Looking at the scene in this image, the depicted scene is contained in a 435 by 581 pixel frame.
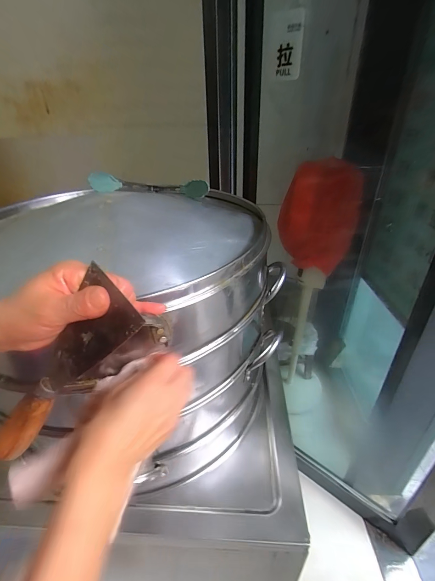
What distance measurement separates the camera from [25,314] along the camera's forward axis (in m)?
0.22

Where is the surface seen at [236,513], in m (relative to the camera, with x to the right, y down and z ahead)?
(0.029, 0.349, 0.464)

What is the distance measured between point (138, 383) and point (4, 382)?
0.18 m

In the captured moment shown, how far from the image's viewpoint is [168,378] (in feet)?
0.98

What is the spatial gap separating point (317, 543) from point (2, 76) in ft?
7.52

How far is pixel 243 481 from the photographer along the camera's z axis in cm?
54.4

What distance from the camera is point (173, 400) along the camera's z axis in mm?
293

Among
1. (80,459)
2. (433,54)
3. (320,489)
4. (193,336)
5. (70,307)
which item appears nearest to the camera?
(70,307)

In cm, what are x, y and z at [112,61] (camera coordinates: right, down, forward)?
(-43.4, -94.5, 122.1)

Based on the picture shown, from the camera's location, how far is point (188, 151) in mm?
1432

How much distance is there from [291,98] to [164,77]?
0.53 metres

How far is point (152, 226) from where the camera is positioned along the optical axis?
0.44 meters

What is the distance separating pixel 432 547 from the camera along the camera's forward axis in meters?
0.98

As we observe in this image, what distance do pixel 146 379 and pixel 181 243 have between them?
0.20m

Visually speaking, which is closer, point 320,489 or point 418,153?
point 418,153

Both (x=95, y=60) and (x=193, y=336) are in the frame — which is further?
(x=95, y=60)

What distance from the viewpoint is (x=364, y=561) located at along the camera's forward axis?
0.98 meters

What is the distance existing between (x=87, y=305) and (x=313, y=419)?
4.606 feet

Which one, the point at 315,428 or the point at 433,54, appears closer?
the point at 433,54

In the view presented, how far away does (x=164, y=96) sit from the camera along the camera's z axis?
1.24 m

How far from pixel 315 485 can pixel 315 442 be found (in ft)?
0.52

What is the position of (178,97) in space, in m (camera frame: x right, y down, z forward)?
(-0.162, -0.794, 1.214)

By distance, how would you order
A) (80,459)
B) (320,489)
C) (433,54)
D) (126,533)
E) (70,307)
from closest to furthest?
1. (70,307)
2. (80,459)
3. (126,533)
4. (433,54)
5. (320,489)
